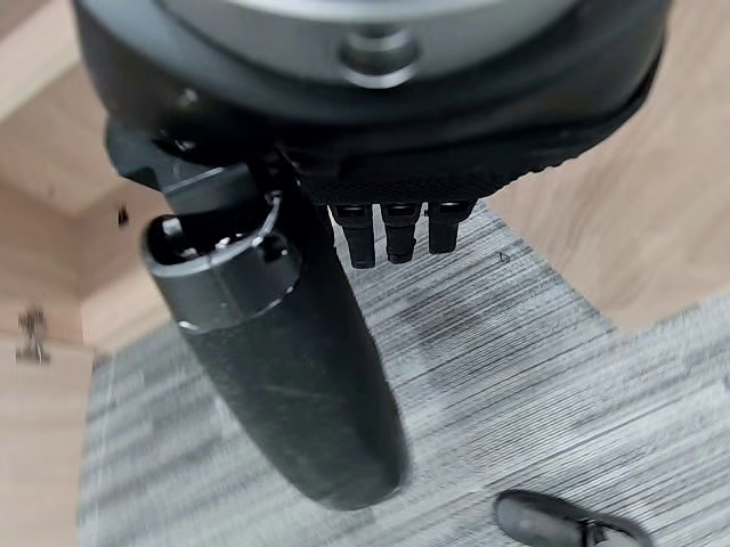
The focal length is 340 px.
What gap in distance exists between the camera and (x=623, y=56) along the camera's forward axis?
49mm

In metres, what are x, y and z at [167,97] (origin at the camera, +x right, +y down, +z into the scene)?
(-0.028, -0.027, 0.049)

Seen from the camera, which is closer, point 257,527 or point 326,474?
point 326,474

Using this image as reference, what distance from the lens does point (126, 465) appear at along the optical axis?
0.750 metres

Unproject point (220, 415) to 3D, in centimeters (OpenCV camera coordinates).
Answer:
(-29.3, 26.7, 71.0)

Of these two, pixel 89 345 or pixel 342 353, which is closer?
pixel 342 353

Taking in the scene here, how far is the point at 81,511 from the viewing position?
0.651 meters

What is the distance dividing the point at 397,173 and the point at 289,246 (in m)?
0.027

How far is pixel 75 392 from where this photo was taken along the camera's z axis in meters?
0.682

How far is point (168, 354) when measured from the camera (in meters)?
0.791

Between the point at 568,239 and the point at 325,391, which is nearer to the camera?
the point at 325,391

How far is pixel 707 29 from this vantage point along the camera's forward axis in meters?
0.161

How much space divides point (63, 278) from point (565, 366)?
38.04 inches

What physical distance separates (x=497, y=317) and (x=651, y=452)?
27.8 cm

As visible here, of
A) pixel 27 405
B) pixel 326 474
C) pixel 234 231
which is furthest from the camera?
pixel 27 405

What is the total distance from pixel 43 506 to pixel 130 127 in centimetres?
85.7

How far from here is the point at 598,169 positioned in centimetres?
29.5

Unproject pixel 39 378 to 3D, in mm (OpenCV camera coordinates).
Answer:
(-599, 172, 635)

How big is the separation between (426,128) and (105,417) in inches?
36.50

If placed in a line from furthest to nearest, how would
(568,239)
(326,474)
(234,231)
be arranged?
(568,239) > (326,474) > (234,231)

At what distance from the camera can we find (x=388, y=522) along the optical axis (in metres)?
0.570

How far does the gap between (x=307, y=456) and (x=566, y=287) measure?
1.973ft

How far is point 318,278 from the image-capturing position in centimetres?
7.7
